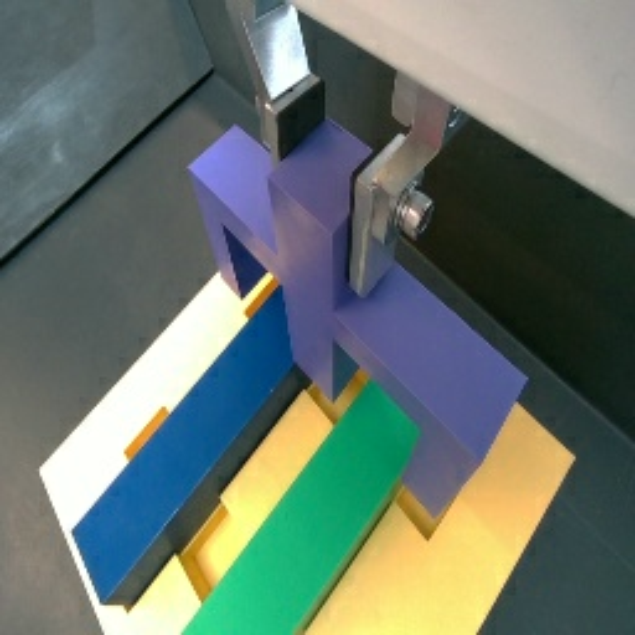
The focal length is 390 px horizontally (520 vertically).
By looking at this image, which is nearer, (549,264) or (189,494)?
(189,494)

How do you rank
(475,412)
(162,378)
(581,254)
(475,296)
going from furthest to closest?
(475,296)
(162,378)
(581,254)
(475,412)

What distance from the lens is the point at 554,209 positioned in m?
0.217

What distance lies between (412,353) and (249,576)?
11.4 centimetres

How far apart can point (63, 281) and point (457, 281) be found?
368mm

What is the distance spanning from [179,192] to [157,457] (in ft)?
0.813

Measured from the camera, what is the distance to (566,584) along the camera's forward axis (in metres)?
0.231

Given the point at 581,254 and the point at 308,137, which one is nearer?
the point at 308,137

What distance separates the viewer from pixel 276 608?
0.177m

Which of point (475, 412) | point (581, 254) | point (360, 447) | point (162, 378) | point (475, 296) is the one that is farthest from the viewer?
point (475, 296)

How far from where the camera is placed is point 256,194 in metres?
0.181

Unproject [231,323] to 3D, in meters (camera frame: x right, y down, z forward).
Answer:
(-0.055, 0.003, 0.270)

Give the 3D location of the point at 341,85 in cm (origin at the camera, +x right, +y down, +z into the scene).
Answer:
(2.4, -13.7, 30.3)

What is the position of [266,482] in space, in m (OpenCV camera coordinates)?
(-0.025, 0.072, 0.224)

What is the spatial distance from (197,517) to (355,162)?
173mm

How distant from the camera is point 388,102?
0.273 metres

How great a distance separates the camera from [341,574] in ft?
0.650

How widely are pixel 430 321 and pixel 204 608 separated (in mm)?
143

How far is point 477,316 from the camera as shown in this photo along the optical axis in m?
0.301

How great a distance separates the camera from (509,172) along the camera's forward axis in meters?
0.223

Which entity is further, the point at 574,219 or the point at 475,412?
the point at 574,219

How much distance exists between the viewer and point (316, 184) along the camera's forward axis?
0.435 ft
